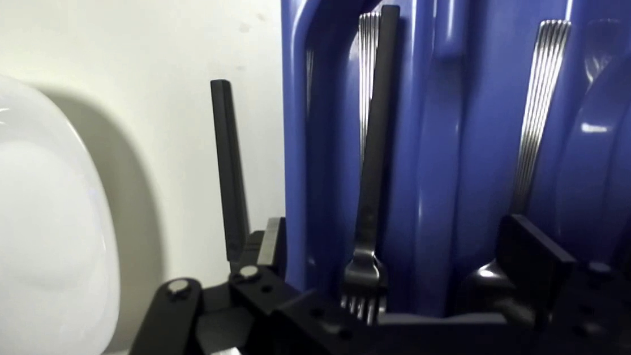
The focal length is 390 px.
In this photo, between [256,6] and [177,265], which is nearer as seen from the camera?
[256,6]

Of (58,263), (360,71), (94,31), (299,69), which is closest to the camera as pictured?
(299,69)

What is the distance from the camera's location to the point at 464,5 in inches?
6.17

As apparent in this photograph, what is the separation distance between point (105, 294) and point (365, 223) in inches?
7.89

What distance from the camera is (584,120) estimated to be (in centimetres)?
17.5

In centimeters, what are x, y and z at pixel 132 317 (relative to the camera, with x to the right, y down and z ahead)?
(-13.9, 10.7, 29.2)

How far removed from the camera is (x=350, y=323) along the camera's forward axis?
3.37 inches

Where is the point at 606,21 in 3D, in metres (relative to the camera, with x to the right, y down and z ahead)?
(0.119, -0.064, 0.160)

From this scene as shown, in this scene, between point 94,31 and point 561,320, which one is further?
point 94,31

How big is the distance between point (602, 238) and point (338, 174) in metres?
0.135

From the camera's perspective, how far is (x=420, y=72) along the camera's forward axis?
0.640ft

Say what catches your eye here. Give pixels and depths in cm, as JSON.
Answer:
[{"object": "black-handled fork", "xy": [374, 123], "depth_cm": 20.1}, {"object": "blue tray", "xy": [293, 152], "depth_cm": 18.4}, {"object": "black-handled spoon", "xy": [228, 162], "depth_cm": 23.9}, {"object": "ribbed handle", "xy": [542, 90], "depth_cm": 18.7}]

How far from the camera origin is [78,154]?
0.235 meters

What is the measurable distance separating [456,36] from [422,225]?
0.098m

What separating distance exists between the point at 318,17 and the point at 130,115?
5.98 inches

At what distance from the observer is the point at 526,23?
184 millimetres

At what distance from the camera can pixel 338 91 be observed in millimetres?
209

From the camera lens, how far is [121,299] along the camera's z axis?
11.46 inches
